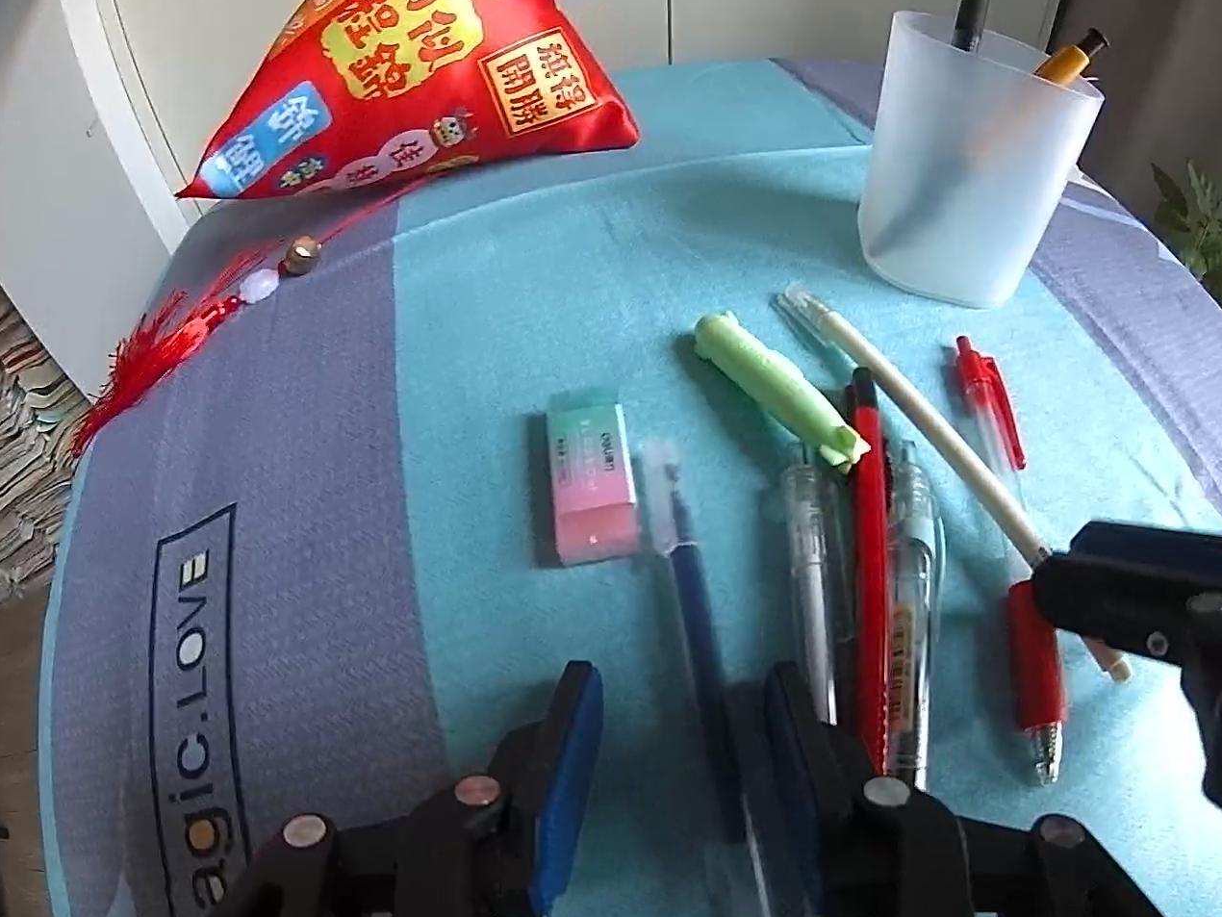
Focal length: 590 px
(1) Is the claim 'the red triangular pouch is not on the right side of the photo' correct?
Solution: yes
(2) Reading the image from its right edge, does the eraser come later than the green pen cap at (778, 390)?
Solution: yes
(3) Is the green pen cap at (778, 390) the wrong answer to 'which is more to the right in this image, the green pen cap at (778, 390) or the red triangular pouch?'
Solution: no
